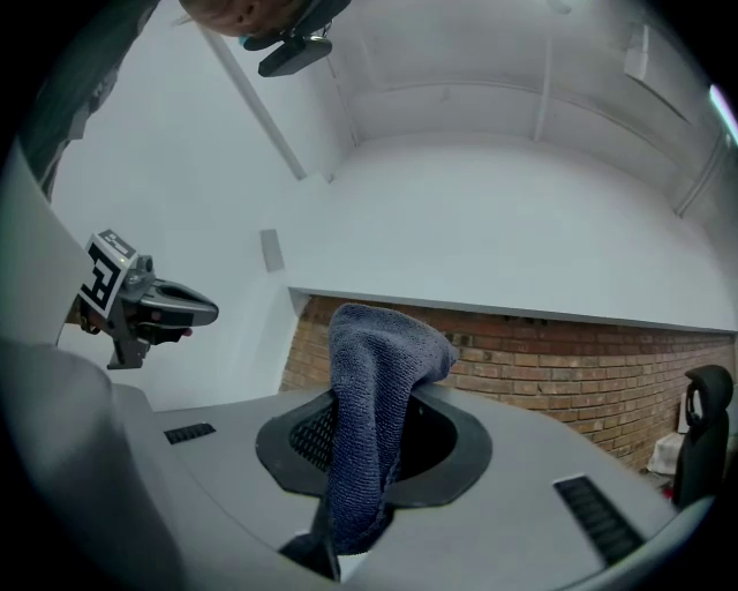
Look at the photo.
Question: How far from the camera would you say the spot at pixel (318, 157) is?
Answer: Close to 0.985 m.

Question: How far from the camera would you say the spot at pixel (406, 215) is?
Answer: Close to 0.680 m.

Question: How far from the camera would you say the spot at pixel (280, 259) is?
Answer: Close to 0.798 m.

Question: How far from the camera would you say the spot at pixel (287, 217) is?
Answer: Close to 0.827 m.

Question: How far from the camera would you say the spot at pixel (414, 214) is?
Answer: Close to 0.671 m.

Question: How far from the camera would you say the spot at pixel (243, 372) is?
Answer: Close to 0.568 m.

